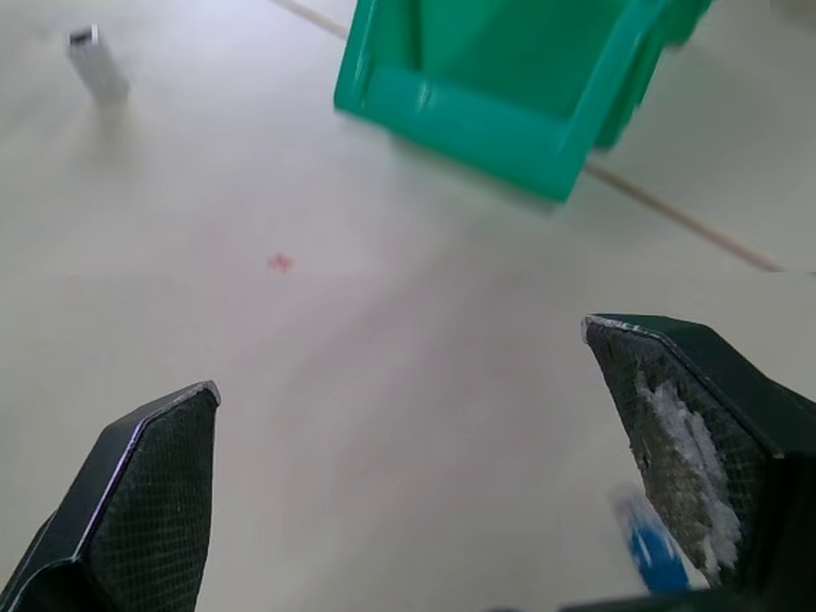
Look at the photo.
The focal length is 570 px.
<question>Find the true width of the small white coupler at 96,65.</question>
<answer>2.1 centimeters.</answer>
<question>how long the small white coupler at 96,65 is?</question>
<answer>4.7 centimeters.</answer>
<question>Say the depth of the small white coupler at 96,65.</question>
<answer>30.9 centimeters.</answer>
